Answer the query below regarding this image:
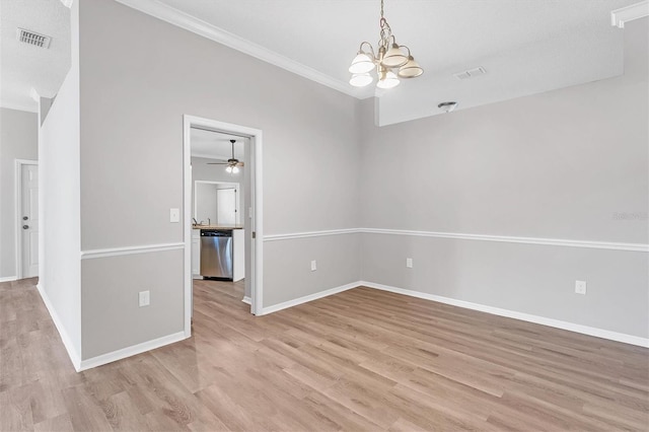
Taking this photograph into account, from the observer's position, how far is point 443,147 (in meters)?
4.19

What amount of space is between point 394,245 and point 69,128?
4.00 metres

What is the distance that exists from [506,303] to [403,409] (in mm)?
2358

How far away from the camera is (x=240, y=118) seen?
3.49 meters

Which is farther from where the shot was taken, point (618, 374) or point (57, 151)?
point (57, 151)

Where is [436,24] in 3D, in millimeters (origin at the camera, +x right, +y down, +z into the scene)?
(1096, -1869, 3102)

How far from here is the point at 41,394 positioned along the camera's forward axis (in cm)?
214

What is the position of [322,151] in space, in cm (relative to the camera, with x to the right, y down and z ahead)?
(-2, -91, 447)

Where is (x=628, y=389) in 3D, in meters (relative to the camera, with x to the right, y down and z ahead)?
(2.10, 1.20, 2.20)

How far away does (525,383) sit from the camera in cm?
227

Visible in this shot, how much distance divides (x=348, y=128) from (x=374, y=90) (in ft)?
2.21

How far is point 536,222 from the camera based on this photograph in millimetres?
3492

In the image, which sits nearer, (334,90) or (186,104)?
(186,104)

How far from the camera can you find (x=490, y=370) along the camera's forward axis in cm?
246

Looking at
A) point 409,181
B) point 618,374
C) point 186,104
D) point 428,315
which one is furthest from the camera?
point 409,181

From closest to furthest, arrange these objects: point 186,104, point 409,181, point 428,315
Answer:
point 186,104, point 428,315, point 409,181

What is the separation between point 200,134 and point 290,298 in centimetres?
454

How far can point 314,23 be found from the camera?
3088 mm

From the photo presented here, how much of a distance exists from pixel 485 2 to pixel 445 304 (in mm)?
3303

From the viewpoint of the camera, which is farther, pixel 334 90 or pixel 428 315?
pixel 334 90

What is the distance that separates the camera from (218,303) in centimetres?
416

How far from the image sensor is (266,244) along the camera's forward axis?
12.4 ft

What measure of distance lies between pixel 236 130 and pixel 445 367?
3008 mm
